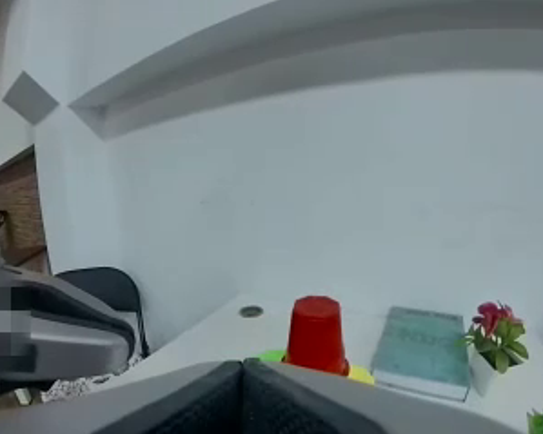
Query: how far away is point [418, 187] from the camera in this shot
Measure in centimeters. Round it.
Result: 58
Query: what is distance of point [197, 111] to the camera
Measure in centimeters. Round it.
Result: 80
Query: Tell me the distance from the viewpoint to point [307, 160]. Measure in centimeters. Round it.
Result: 68
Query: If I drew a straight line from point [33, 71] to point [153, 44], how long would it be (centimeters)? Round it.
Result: 60
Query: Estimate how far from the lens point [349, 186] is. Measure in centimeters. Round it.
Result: 65
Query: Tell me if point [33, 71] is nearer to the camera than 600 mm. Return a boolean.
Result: False
